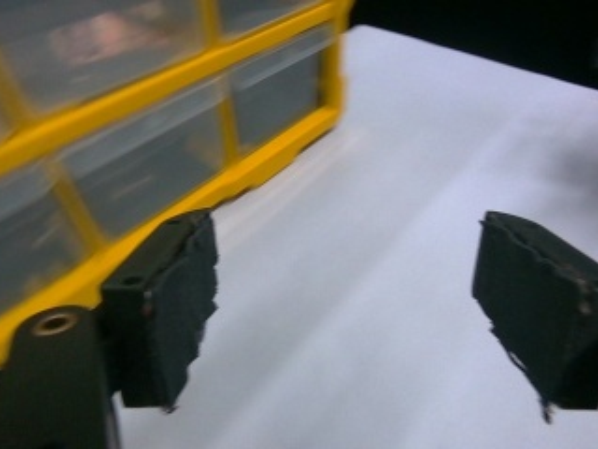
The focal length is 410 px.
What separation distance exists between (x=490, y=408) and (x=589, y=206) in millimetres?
210

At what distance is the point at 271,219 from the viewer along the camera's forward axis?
325 mm

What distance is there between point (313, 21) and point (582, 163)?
0.28 m

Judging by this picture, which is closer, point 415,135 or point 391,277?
point 391,277

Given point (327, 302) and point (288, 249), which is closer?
point (327, 302)

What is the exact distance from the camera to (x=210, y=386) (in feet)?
0.77

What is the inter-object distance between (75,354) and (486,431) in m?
0.22

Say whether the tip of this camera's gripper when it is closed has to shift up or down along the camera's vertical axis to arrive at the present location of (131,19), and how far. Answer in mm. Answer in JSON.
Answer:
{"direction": "up", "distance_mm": 117}

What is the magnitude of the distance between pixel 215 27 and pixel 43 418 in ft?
0.84

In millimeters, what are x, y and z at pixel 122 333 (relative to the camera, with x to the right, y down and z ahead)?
(-30, 18, 69)

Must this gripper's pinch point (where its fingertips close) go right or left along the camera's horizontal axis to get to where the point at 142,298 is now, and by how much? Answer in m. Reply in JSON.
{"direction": "left", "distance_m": 0.038}

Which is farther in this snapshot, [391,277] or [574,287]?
[391,277]

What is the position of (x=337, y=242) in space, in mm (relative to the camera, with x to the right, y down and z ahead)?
(29, 13, 307)

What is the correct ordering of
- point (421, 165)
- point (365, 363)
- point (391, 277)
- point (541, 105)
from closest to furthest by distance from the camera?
point (365, 363) < point (391, 277) < point (421, 165) < point (541, 105)

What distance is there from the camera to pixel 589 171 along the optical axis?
0.36 meters

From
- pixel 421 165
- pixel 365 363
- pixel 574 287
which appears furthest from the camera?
pixel 421 165

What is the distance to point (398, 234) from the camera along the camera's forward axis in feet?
1.02

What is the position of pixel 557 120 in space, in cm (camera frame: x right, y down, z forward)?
(27.1, -10.9, 41.7)

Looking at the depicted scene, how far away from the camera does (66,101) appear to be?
211mm

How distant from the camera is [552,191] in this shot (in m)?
0.34

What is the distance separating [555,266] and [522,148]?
362mm

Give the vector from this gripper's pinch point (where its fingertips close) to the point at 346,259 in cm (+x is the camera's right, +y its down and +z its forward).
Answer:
(2.3, 1.8, 18.3)

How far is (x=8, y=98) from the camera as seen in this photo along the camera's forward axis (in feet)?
0.63

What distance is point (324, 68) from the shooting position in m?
0.36

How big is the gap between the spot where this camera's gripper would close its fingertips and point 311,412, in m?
0.14

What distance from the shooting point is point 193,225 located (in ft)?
0.29

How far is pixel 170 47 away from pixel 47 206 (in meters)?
0.12
